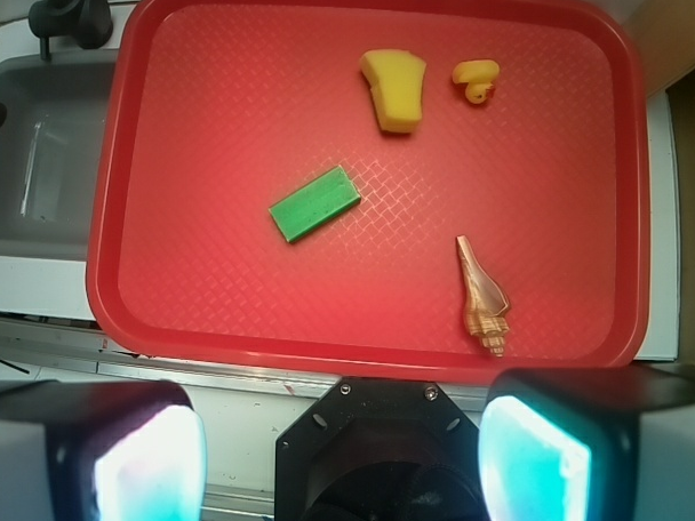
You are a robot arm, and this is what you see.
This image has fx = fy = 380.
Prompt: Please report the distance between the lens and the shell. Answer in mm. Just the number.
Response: 270

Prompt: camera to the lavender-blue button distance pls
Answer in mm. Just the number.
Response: Not visible.

